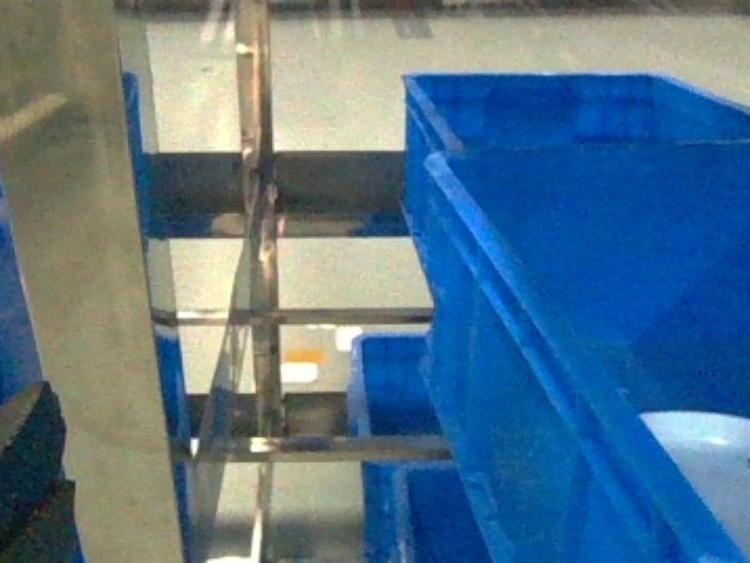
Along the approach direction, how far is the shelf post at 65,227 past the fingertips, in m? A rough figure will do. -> Approx. 0.12 m.
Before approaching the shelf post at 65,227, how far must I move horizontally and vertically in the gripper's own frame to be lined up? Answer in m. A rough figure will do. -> Move 0.08 m to the left and 0.05 m down.
